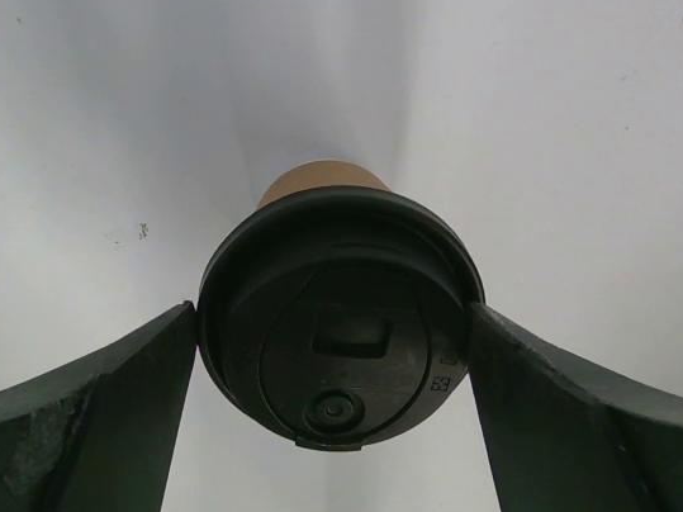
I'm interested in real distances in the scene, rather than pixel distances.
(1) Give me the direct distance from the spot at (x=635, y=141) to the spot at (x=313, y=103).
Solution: 15.2 cm.
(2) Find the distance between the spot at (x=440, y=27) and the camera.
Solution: 20.2 cm.
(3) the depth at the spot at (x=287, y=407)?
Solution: 15.0 cm.
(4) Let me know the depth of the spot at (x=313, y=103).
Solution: 21.1 cm.
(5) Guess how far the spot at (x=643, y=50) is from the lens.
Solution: 21.2 cm.
